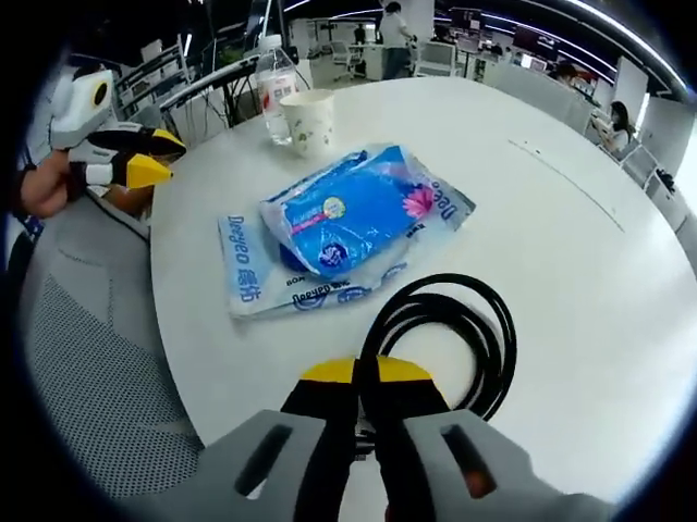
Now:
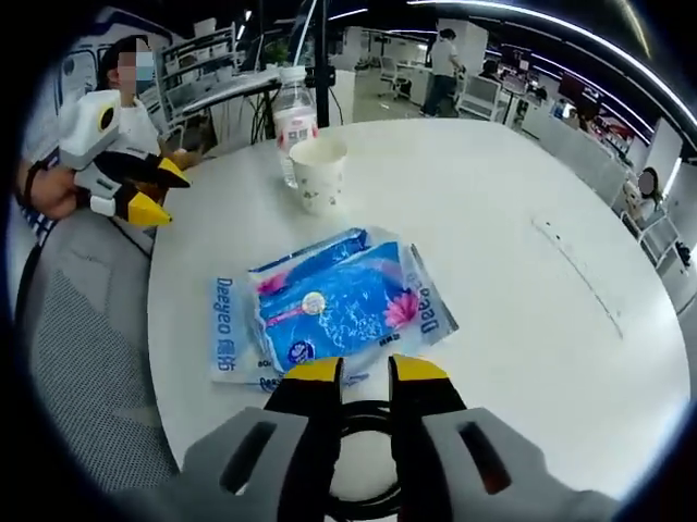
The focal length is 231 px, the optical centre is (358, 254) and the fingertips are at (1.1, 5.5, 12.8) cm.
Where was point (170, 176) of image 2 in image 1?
[164, 143]
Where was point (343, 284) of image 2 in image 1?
[357, 188]
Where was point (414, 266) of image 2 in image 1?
[420, 168]
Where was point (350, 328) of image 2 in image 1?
[374, 227]
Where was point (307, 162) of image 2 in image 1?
[299, 103]
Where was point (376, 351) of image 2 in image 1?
[405, 243]
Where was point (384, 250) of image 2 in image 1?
[389, 154]
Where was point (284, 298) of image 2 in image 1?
[306, 202]
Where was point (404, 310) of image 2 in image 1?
[421, 202]
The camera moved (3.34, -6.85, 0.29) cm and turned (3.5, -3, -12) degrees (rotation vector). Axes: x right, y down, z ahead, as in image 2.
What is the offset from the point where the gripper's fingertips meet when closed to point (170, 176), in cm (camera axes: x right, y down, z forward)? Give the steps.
Same point in image 1: (164, 143)
Lens distortion: too large to triangulate
Depth ≈ 18.1 cm
Right of the camera ≈ -20.9 cm
Down from the camera ≈ -8.7 cm
Offset = (right, down, depth) - fingertips = (-20.9, -8.7, 18.1) - (1.1, 5.5, 12.8) = (-22.0, -14.2, 5.3) cm
Is that point where the fingertips would close? no
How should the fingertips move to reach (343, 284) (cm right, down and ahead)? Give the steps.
Same point in image 1: (357, 188)
Lens distortion: small
Without the rotation = (357, 188) rotated by (-3.5, 3, 12) degrees = (381, 205)
Shift in y = 205 - 284 = -79 px
Pixels from centre = 205 - 254 = -49 px
Depth = (focal length · move down - pixels from centre · move ahead) / shift = (231 · (-6.85) - (-49) · 0.29) / (-79) = (-1582.35 - (-14.21)) / (-79) = -1568.14 / (-79) = 19.8 cm
Right of the camera = (x - centre x) · depth / focal length = (343 - 358) · 19.8 / 231 = -1.3 cm
Down from the camera = (y - centre y) · depth / focal length = (284 - 254) · 19.8 / 231 = 2.6 cm
Offset = (right, down, depth) - fingertips = (-1.3, 2.6, 19.8) - (1.1, 5.5, 12.8) = (-2.4, -2.9, 7.0) cm
Is that point where the fingertips would close? no
